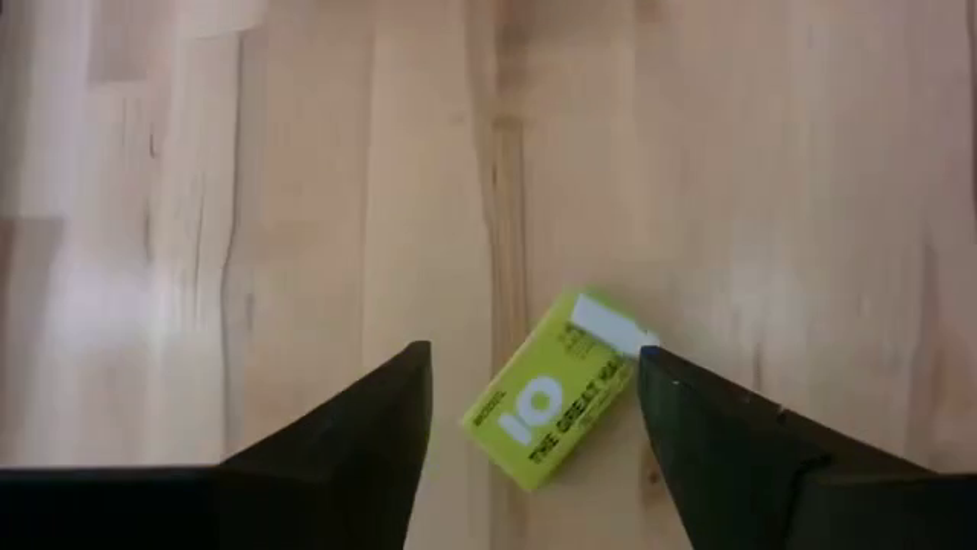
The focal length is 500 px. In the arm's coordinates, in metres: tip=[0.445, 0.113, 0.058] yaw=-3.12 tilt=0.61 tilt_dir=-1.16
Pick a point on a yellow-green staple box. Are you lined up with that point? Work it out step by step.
Yellow-green staple box: pixel (553, 391)
Going straight down, the gripper lands at: (557, 370)
Offset right in the image ≈ -0.001 m
Offset up in the image ≈ -0.006 m
Image right, in the arm's axes = (cos(yaw), sin(yaw)) = (cos(-3.12), sin(-3.12)) = (-1.000, -0.022)
Image up, in the arm's axes = (-sin(yaw), cos(yaw)) = (0.022, -1.000)
Move = offset right × image right + offset up × image up = -0.001 × (-1.000, -0.022) + (-0.006) × (0.022, -1.000) = (0.001, 0.006) m
Target = tip + move = (0.445, 0.113) + (0.001, 0.006) = (0.446, 0.119) m
Distance to move = √(0.001² + 0.006²) = 0.006 m
Lined up (within 0.02 m)? 0.006 < 0.02, so yes
